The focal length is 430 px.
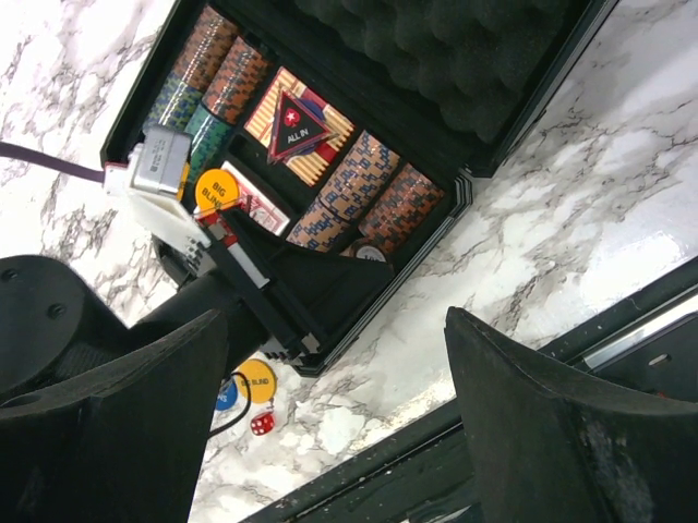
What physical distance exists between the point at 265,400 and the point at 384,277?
0.230m

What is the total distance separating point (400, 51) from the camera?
295 millimetres

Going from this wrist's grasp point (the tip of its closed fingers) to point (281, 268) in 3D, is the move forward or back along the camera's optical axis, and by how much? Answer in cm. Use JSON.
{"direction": "forward", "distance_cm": 11.5}

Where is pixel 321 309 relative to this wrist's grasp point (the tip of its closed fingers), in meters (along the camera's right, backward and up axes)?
(-0.014, -0.120, -0.009)

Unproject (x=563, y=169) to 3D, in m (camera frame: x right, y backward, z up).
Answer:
(0.164, -0.329, 0.074)

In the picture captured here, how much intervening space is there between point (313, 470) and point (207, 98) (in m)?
0.379

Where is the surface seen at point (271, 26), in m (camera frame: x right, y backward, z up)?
(-0.065, -0.341, 0.192)

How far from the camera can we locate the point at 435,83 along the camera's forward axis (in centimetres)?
28.7

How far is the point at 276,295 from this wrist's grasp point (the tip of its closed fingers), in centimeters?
10.6

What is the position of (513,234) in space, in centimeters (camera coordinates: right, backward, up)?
(13.1, -34.7, 2.4)

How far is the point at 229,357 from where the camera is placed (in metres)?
0.239

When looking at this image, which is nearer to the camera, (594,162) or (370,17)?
(370,17)

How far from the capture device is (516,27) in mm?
220

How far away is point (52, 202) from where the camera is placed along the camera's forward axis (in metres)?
0.541

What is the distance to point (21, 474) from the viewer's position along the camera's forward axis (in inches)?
2.26

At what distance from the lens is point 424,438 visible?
397 mm

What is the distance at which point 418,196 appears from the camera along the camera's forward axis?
32.7 centimetres

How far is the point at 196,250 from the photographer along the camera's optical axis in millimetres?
250

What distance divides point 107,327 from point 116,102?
0.419m

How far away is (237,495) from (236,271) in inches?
14.32

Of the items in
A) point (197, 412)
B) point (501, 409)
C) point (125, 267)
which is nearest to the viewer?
point (501, 409)

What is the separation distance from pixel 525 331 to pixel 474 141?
6.39 inches

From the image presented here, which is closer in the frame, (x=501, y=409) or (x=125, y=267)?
(x=501, y=409)

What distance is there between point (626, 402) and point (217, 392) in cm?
11.4

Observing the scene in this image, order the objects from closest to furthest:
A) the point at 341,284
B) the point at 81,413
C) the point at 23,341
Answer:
1. the point at 81,413
2. the point at 23,341
3. the point at 341,284

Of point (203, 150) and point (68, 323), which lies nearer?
point (68, 323)

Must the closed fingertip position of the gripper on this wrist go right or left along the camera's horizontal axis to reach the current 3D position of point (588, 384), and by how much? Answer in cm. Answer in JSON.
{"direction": "right", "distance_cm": 5.1}
